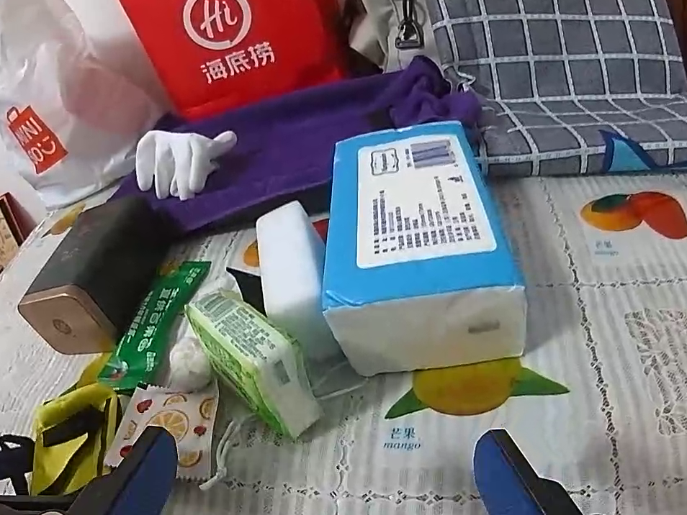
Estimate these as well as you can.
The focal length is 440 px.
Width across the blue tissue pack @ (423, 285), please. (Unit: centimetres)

I'd put it at 8.5 centimetres.

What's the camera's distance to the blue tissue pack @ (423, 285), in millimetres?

The camera is 182 millimetres from the blue tissue pack @ (423, 285).

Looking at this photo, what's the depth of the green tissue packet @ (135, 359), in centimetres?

Estimated at 28.5 centimetres.

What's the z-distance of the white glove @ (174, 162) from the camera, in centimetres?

Depth: 42.1 centimetres.

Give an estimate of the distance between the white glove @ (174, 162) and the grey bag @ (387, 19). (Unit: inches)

They're about 11.3 inches apart.

